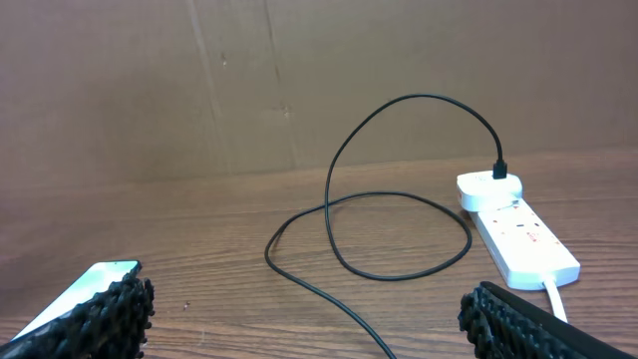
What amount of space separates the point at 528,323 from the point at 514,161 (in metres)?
0.564

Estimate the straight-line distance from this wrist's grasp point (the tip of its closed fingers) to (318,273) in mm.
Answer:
290

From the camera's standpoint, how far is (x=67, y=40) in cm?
63.5

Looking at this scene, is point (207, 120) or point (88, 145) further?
point (88, 145)

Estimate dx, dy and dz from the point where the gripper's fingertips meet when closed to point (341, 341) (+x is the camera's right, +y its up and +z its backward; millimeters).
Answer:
(23, -113, -196)

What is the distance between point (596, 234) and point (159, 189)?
2.367 feet

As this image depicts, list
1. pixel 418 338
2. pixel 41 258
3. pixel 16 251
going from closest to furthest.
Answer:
1. pixel 418 338
2. pixel 41 258
3. pixel 16 251

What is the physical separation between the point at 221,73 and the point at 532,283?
575 mm

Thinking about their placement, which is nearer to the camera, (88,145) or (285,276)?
(285,276)

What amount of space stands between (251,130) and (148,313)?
1.893ft

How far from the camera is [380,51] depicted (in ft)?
1.811

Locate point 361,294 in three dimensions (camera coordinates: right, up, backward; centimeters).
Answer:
(4.7, -12.2, -33.6)

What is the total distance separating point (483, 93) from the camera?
55.2cm

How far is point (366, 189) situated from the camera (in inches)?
21.15

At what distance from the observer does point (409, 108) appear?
1.908ft

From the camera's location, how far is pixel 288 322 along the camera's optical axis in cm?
31.8

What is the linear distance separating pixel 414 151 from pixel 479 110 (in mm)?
131

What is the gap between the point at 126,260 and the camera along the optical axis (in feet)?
1.449

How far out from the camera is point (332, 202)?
51.2cm

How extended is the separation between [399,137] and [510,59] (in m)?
0.217

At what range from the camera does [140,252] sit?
0.470 meters

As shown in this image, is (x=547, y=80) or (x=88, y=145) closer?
(x=547, y=80)

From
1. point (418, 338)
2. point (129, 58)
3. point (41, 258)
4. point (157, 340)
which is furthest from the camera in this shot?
point (129, 58)

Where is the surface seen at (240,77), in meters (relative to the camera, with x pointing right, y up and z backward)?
(-0.142, 0.190, -0.609)

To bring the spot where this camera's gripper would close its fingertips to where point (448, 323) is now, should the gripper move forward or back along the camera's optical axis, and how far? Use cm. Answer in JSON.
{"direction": "forward", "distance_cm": 19.5}

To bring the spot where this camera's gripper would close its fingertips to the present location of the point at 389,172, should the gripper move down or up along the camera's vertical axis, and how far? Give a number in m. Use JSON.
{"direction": "up", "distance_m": 0.045}

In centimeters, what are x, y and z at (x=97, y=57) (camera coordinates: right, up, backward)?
(-43.6, 24.0, -63.8)
